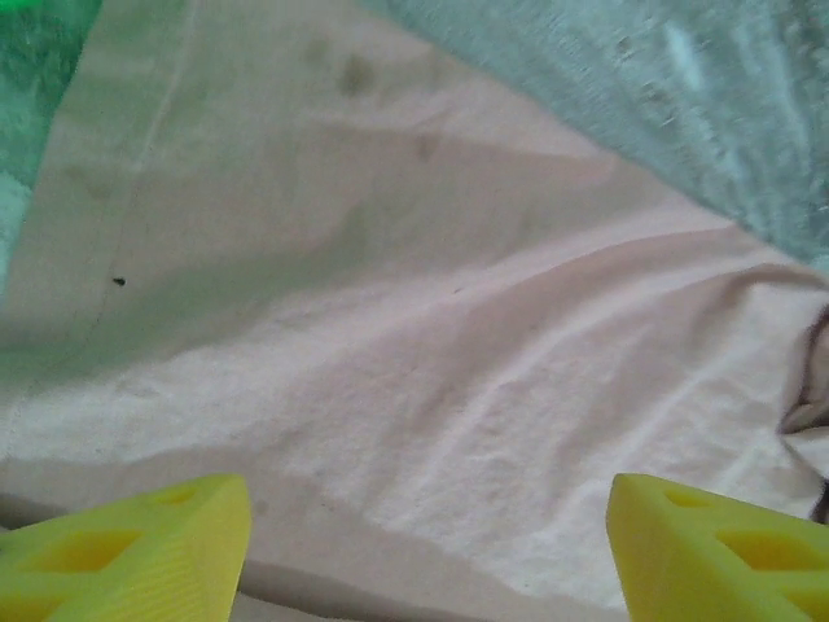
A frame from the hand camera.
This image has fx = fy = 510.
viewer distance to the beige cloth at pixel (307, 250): 0.178m.
